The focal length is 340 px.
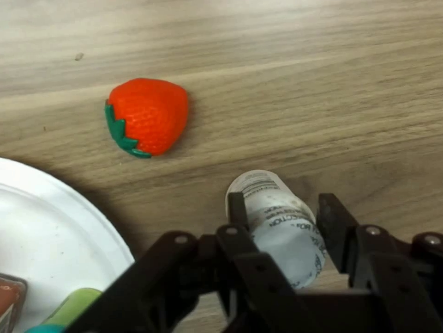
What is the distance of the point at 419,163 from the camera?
0.789 ft

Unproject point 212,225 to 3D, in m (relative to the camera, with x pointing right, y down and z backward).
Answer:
(-0.007, 0.042, -0.243)

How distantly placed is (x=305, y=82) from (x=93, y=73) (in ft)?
0.451

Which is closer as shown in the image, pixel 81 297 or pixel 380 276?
pixel 380 276

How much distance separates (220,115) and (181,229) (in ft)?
0.282

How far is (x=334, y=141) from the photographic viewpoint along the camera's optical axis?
234mm

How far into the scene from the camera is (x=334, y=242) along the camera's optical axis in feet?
0.478

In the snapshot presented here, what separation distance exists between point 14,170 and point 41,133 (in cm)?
3.0

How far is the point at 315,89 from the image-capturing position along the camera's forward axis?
8.86 inches

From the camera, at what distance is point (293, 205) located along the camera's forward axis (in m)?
0.165

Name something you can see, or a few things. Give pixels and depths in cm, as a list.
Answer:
- orange toy (151, 113): 18.4 cm

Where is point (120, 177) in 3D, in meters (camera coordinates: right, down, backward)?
(-0.069, 0.008, -0.231)

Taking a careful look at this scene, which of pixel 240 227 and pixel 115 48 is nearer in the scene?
pixel 240 227

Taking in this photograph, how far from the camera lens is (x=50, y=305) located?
0.814ft

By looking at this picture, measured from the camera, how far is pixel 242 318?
8.6 cm

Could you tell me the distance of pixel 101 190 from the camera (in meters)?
0.233

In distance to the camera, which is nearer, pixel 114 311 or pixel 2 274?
pixel 114 311

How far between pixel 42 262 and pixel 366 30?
0.888 feet
